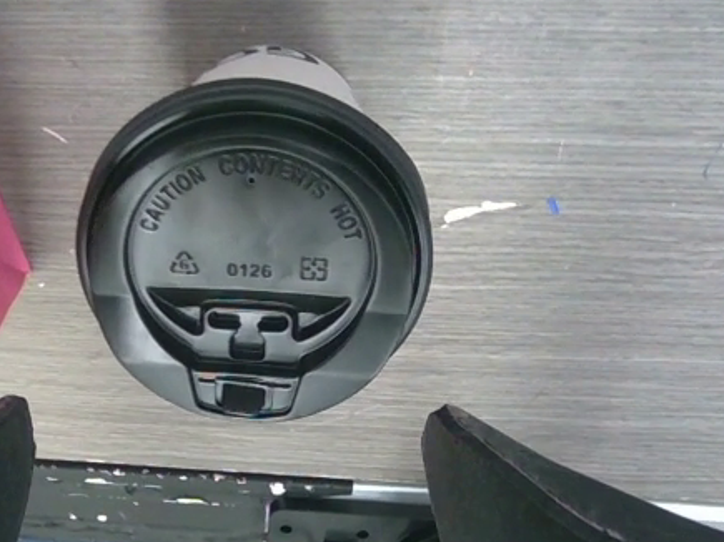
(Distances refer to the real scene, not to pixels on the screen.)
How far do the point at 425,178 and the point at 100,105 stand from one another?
0.128 m

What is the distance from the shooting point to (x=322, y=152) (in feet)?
0.521

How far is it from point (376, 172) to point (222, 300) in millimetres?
48

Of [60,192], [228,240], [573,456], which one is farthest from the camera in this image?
[573,456]

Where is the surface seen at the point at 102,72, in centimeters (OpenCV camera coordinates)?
(-9.6, -7.4, 26.0)

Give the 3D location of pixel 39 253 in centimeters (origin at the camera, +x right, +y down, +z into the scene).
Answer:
(-13.9, -0.8, 29.4)

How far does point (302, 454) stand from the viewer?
358 mm

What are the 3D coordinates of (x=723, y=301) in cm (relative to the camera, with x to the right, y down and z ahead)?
(14.7, 1.4, 32.6)

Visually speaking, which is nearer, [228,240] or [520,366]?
[228,240]

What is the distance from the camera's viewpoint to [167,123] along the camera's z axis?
157mm

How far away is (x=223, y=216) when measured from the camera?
0.533 ft

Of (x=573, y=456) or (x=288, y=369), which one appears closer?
(x=288, y=369)

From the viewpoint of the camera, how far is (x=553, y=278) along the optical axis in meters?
0.316

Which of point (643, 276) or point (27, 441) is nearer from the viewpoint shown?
point (27, 441)

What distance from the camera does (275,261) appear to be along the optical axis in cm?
17.0

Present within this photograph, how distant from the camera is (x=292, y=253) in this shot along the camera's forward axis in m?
0.169

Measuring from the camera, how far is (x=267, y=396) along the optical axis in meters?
0.183

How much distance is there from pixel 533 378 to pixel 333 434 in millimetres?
97

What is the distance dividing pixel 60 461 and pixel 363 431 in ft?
0.524

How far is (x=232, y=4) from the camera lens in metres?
0.253

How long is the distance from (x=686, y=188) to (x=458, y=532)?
0.217 m

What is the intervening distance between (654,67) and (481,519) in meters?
0.211

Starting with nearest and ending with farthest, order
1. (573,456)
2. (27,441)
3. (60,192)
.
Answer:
(27,441)
(60,192)
(573,456)
